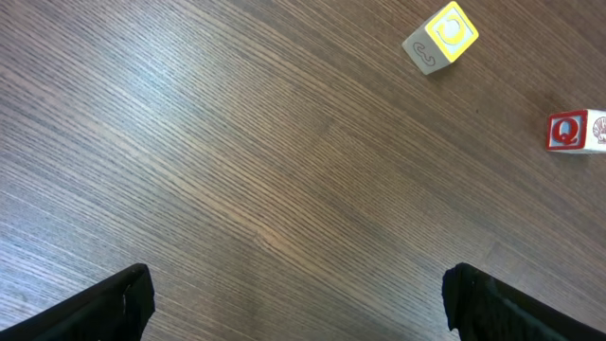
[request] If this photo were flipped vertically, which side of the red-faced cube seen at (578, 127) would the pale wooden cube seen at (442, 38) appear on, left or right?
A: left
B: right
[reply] A
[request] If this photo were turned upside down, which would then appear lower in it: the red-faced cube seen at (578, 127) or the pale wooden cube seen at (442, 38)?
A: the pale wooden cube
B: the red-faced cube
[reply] A
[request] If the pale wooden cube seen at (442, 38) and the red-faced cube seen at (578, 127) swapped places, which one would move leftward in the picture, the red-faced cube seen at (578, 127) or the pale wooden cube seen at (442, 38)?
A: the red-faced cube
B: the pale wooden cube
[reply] A
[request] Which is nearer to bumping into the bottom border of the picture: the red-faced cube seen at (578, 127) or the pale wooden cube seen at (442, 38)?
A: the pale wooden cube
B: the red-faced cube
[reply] B
